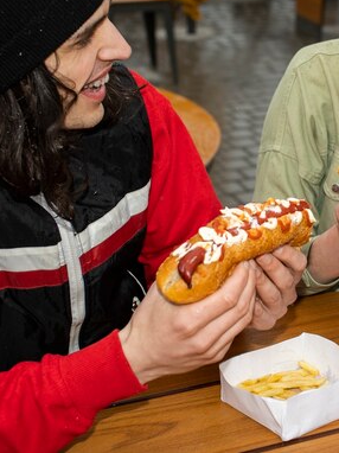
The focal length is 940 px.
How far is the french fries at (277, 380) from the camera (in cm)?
204.1
